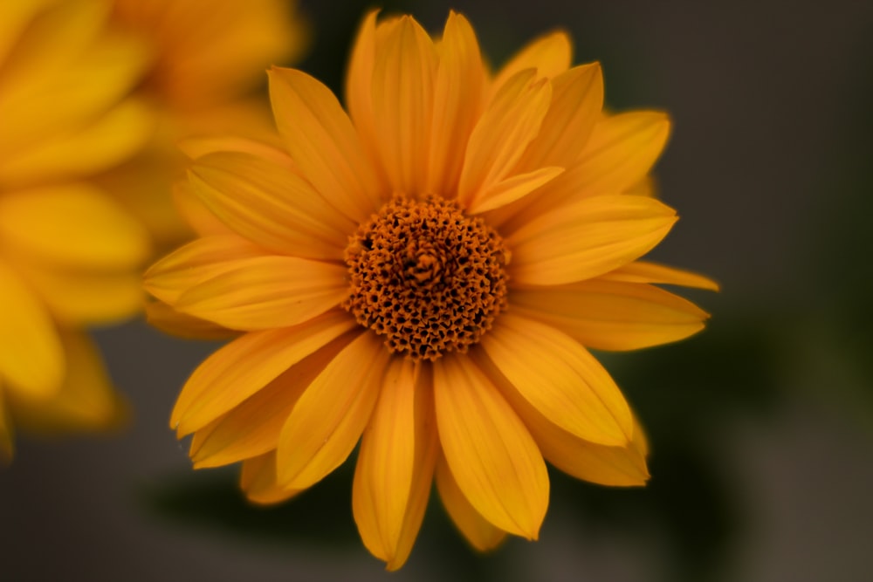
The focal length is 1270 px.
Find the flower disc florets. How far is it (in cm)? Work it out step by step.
Location: (427, 277)
Endpoints: (357, 231), (493, 320)
Size in the image = sqrt((493 - 357)**2 + (320 - 231)**2) = 163 px
True size ~ 2.0 cm
Distance from the camera = focal length * true size / size in the image = 1270 * 2.0 / 163 = 15.6 cm
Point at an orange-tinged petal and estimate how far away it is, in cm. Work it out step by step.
Location: (611, 313)
Endpoints: (513, 303), (702, 322)
Size in the image = sqrt((702 - 513)**2 + (322 - 303)**2) = 190 px
True size ~ 2.3 cm
Distance from the camera = focal length * true size / size in the image = 1270 * 2.3 / 190 = 15.4 cm
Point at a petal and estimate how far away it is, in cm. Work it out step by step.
Location: (395, 464)
Endpoints: (388, 569), (409, 361)
Size in the image = sqrt((409 - 388)**2 + (569 - 361)**2) = 209 px
True size ~ 2.5 cm
Distance from the camera = focal length * true size / size in the image = 1270 * 2.5 / 209 = 15.2 cm
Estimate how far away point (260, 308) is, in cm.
14.6
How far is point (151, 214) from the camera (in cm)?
17.2
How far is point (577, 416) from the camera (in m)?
0.14
